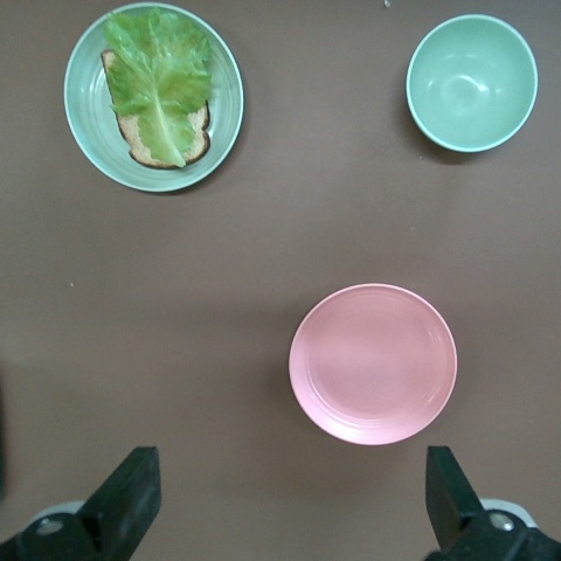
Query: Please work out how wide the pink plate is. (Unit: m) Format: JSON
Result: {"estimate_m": 0.197}
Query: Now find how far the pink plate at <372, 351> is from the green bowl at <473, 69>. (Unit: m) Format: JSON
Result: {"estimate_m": 0.342}
